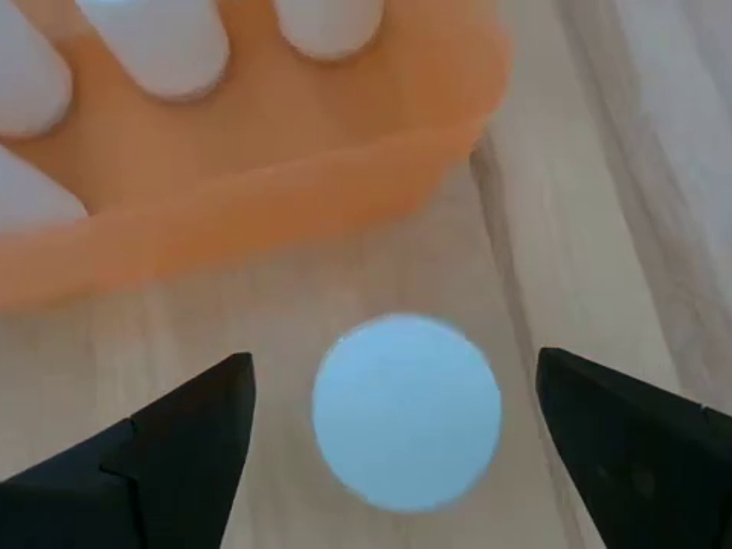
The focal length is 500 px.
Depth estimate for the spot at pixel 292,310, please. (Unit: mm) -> Around 165 millimeters.
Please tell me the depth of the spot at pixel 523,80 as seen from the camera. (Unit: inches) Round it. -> Around 7 inches.
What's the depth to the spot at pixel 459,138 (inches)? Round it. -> Around 5 inches.
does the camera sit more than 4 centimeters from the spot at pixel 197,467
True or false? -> True.
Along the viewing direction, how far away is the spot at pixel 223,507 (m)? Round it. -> Around 0.09 meters.
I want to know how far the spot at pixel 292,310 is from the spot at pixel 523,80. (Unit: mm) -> Around 121 millimeters.
